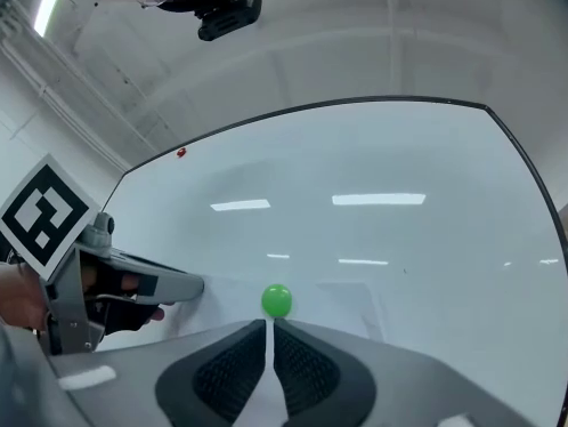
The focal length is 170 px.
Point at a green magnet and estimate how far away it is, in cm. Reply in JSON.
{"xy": [275, 301], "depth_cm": 15.1}
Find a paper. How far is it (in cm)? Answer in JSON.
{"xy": [349, 309], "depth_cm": 12.9}
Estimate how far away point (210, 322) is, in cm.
17.0
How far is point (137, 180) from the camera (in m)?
0.47
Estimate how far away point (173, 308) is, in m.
0.20
